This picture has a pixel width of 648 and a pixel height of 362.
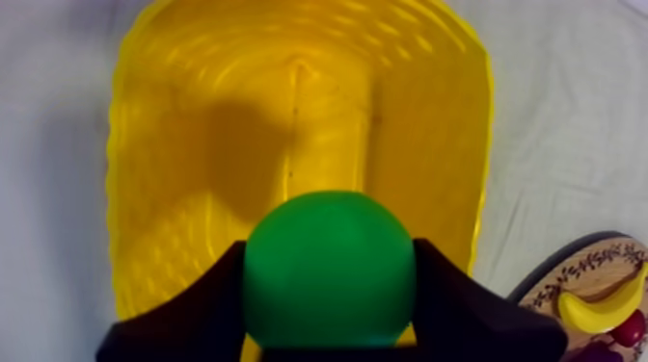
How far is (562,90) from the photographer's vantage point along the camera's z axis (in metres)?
0.291

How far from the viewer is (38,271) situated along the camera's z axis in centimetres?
26.4

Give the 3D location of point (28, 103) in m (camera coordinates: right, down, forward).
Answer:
(-0.255, -0.070, 0.243)

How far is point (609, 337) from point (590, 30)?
1.191 ft

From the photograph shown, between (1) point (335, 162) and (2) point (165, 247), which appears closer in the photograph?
(2) point (165, 247)

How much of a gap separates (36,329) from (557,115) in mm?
551

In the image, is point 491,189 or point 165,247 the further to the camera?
point 491,189

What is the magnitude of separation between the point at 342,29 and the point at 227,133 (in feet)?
0.358

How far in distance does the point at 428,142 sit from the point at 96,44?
261mm

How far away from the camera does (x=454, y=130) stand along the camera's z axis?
0.195 meters

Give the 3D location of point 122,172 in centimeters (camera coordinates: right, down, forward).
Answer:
(-9.5, -0.6, 16.0)

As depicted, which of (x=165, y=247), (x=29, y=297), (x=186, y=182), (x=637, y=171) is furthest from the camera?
(x=637, y=171)

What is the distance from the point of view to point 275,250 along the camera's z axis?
11.6 cm

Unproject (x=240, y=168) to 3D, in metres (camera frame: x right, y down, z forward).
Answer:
(-0.060, -0.011, 0.267)

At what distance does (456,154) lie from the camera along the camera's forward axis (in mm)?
194

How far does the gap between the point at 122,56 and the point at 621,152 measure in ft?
1.473

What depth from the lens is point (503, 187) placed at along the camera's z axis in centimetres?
29.9

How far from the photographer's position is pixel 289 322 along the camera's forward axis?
11.0 centimetres

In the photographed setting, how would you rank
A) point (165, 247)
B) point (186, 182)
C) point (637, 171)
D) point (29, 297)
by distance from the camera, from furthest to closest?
point (637, 171) → point (29, 297) → point (186, 182) → point (165, 247)

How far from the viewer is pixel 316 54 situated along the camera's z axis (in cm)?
25.4

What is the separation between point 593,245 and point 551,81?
0.172m

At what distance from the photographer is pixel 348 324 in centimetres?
10.9
